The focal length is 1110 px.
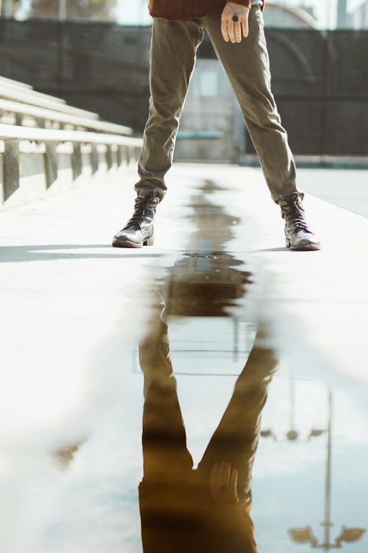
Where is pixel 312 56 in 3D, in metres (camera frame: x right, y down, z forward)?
(2.99, -5.14, 25.79)

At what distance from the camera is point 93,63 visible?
2562cm

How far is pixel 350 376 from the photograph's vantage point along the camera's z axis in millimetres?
2194

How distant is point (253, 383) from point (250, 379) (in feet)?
0.11

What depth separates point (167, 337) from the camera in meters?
2.61

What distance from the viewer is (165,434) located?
5.73 feet

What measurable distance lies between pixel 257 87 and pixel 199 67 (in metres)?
22.4

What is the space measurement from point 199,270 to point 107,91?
22200mm

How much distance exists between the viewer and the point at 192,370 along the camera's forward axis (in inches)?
87.8

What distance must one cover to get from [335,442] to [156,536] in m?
0.50

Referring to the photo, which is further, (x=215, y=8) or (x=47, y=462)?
(x=215, y=8)

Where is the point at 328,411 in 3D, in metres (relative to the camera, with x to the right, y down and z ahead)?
(0.25, 0.23, 1.91)

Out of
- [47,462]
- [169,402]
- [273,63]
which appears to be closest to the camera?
[47,462]

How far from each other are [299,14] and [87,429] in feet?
82.7

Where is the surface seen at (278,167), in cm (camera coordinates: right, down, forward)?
(40, -46, 472)

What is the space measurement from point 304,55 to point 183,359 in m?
24.2

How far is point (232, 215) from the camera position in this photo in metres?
6.97

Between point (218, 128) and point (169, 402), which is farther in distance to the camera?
point (218, 128)

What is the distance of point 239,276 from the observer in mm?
3785

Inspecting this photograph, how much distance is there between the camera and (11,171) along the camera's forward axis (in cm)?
661

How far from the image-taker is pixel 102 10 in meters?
25.7

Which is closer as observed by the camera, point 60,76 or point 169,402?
point 169,402

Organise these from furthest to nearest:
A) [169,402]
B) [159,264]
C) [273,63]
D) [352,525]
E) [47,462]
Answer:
[273,63] > [159,264] > [169,402] > [47,462] > [352,525]
